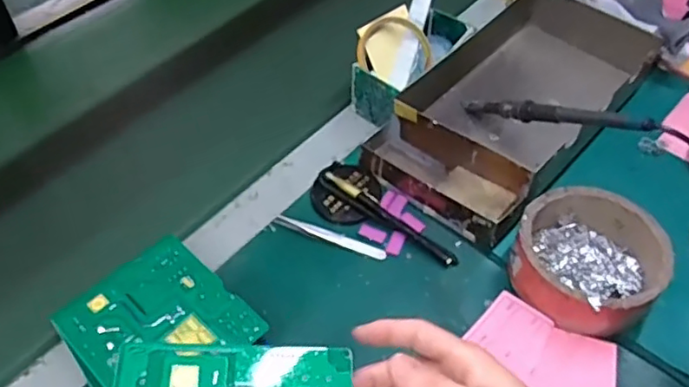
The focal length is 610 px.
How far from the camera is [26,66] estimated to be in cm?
75.8

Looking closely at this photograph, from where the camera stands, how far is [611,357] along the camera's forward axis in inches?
19.44

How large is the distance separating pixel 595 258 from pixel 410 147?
20.9cm

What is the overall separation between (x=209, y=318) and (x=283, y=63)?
1.200 feet

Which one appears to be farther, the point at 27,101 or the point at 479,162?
the point at 27,101

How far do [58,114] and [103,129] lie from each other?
85 mm

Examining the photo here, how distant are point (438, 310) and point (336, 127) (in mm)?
242

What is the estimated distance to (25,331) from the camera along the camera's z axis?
1.938ft

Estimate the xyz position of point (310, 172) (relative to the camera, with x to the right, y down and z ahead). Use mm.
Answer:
(-35, -22, 627)

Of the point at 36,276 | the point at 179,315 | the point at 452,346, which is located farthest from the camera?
the point at 36,276

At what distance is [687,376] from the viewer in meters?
0.486

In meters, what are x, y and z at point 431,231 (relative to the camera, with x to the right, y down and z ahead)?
(0.083, 0.036, 0.580)

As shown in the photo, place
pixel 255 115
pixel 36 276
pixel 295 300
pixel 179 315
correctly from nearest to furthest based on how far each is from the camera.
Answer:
1. pixel 179 315
2. pixel 295 300
3. pixel 36 276
4. pixel 255 115

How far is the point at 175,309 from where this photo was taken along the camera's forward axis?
1.582 ft

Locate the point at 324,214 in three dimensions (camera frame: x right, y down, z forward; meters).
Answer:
(-0.019, 0.021, 0.596)

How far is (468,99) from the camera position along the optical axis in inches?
26.83

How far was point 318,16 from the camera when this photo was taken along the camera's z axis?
0.818 meters

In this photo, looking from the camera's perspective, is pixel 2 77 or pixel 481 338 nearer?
pixel 481 338

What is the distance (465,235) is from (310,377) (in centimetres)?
30.3

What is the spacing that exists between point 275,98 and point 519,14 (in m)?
0.309

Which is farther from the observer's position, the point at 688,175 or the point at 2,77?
the point at 2,77

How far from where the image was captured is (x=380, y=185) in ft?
2.008

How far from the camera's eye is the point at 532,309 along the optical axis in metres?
0.519
